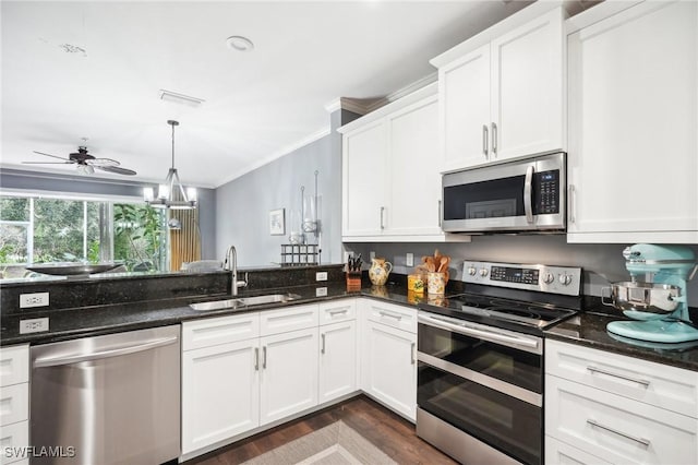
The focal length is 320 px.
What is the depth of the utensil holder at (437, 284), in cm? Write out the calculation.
Opposite edges: (436, 272), (436, 296)
Physical size ≈ 18.1 cm
Size in pixels = 296 − 272 = 24 px
Distance from the camera = focal length × physical size ÷ size in pixels = 320 × 18.1 ÷ 24 = 241.3 cm
